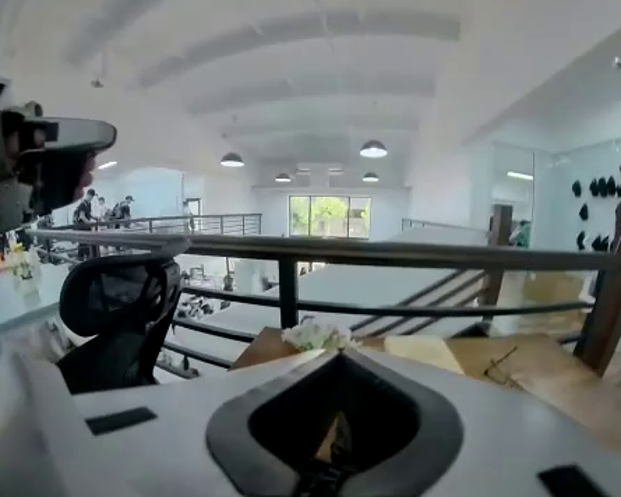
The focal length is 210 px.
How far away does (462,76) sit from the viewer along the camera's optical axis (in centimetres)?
173.5

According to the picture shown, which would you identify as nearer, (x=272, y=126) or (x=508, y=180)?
(x=508, y=180)

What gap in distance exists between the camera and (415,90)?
2.889m

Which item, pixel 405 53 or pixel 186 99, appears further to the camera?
pixel 186 99

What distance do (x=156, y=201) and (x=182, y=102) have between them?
255.8 cm

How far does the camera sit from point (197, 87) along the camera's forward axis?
3044 mm

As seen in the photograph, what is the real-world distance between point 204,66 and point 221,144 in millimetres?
2494

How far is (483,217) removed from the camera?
2.438 m

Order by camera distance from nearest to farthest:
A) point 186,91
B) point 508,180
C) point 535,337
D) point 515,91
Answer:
point 535,337, point 515,91, point 508,180, point 186,91

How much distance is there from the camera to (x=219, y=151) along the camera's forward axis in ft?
16.980

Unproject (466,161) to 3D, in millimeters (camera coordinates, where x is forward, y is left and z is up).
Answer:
(2302, -2149, 1226)

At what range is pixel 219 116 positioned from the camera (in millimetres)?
3946

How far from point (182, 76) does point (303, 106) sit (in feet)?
7.454

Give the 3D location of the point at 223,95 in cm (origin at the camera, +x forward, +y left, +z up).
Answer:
(333.9, 170.7, 278.3)

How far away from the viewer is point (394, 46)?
2.068 metres

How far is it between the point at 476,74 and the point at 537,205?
225.3cm

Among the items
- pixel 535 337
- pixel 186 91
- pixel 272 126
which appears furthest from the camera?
pixel 272 126

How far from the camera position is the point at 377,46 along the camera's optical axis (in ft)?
6.986

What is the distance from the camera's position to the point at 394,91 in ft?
9.968

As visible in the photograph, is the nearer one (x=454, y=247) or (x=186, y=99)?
(x=454, y=247)

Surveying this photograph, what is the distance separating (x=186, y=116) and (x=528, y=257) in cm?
564.4

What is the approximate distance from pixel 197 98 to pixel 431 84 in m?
4.309

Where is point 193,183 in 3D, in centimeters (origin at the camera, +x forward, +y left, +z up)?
(544.6, 326.4, 172.8)
